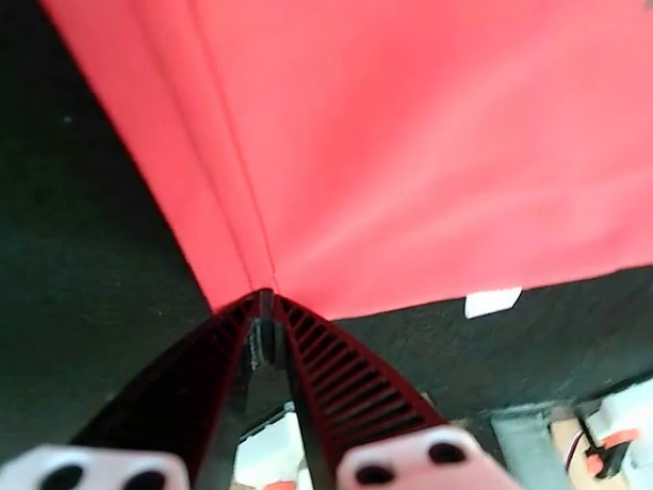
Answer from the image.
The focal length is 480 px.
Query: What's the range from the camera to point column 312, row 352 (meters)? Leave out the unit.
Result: 0.103
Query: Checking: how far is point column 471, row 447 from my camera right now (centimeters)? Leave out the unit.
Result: 7.8
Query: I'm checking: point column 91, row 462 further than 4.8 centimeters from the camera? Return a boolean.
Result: True
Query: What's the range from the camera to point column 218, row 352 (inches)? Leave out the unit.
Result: 4.0
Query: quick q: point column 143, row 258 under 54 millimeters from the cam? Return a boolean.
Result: False
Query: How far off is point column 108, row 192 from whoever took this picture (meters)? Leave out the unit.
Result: 0.102
